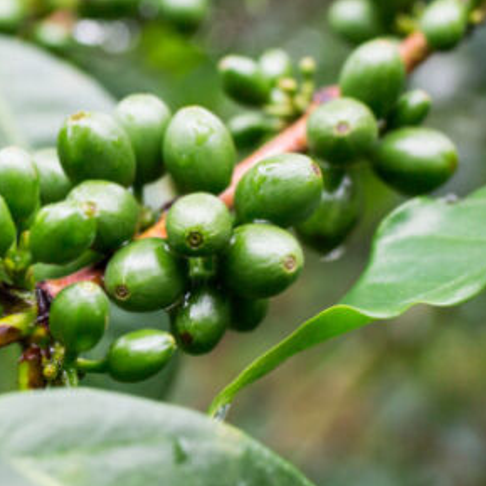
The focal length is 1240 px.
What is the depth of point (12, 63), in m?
0.298
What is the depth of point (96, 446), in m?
0.174
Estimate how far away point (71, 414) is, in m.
0.176
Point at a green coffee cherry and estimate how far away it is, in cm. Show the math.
Position in the image: (416, 160)
Opposite edges: (375, 162), (456, 158)
Span in the image = √((456 - 375)² + (162 - 158)²) = 81 px
Actual span ≈ 1.5 cm
Distance from the camera = focal length · actual span / span in the image = 1240 · 1.5 / 81 = 23.0 cm
